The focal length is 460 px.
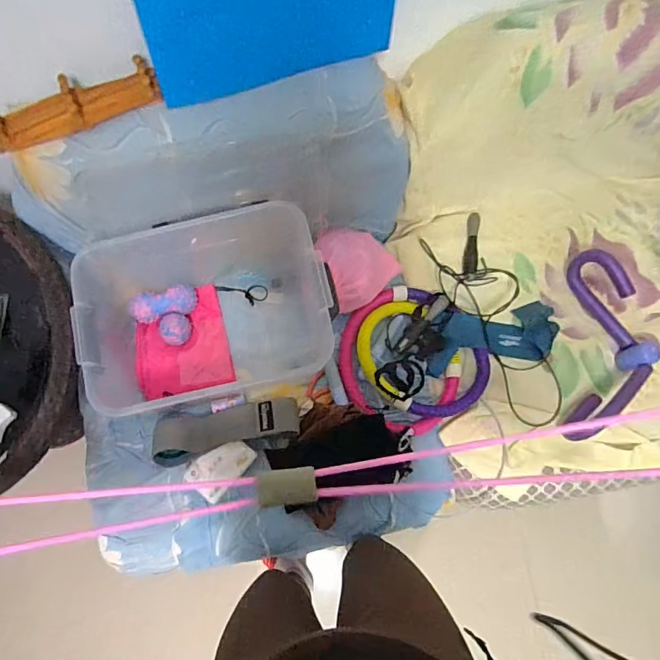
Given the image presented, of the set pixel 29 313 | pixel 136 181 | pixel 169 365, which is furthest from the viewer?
pixel 169 365

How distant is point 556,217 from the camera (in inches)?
45.27

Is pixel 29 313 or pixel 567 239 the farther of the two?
pixel 567 239

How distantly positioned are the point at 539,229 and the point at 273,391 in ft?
2.320

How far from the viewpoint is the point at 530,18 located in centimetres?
90.1

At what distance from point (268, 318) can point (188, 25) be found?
1.760 ft

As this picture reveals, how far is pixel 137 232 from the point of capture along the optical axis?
0.921 metres

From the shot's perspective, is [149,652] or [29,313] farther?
[149,652]

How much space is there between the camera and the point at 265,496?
36.3 cm

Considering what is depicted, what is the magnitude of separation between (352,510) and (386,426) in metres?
0.190

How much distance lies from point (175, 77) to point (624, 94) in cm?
79.7

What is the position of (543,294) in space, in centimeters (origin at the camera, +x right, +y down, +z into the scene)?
(46.6, -6.9, 110.3)

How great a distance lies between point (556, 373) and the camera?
3.379 feet

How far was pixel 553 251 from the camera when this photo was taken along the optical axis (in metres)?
1.124

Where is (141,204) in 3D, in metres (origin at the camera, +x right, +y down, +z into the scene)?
(-0.370, -0.239, 0.901)

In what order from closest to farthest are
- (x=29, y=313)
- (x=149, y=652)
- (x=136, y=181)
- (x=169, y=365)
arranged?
(x=29, y=313)
(x=136, y=181)
(x=169, y=365)
(x=149, y=652)

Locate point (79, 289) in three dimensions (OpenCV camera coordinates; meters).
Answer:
(-0.472, -0.074, 0.836)

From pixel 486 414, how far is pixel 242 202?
2.213ft

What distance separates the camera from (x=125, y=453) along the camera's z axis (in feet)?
3.072

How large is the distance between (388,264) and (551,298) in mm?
378

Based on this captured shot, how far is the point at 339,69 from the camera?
2.772 feet

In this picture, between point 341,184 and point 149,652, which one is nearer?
point 341,184

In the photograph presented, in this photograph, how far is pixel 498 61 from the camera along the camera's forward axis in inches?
34.51
